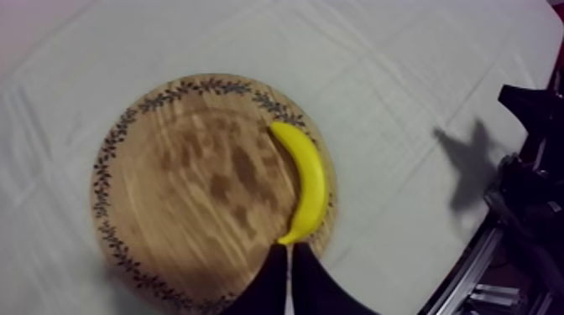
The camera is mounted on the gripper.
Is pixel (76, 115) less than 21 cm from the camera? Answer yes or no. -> No.
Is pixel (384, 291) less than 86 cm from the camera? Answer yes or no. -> Yes.
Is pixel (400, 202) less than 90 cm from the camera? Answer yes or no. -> Yes.
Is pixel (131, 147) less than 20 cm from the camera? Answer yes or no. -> No.
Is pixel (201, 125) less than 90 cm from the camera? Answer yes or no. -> Yes.
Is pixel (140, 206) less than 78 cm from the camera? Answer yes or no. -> Yes.
